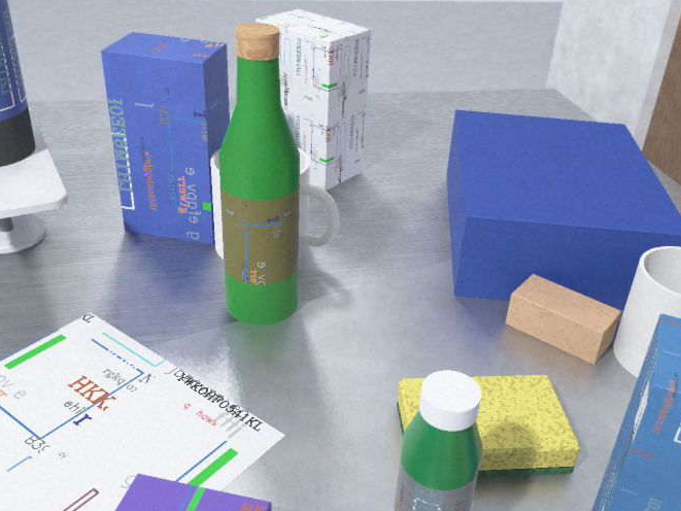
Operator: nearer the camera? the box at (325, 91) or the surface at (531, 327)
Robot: The surface at (531, 327)
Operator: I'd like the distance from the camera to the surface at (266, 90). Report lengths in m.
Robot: Roughly 0.508 m
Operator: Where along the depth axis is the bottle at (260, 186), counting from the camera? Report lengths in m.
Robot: Roughly 0.531 m
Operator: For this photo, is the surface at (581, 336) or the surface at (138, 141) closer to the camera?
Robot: The surface at (581, 336)
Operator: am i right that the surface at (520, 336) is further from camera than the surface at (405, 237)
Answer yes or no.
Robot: No
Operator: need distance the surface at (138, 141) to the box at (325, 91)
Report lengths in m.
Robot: Roughly 0.197 m
